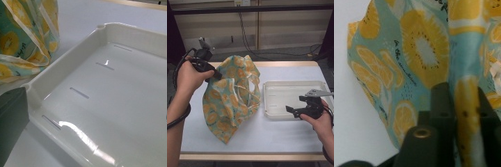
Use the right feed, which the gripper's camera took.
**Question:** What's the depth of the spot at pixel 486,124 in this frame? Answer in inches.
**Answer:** roughly 3.1 inches

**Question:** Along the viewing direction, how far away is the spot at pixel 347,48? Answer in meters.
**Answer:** roughly 0.303 meters

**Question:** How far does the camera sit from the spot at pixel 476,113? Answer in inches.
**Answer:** roughly 3.2 inches

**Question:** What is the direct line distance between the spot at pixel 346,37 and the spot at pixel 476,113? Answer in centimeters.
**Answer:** roughly 28.8 centimeters

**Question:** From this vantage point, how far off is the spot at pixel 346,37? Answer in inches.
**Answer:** roughly 12.8 inches

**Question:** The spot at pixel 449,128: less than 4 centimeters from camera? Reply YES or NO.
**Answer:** NO

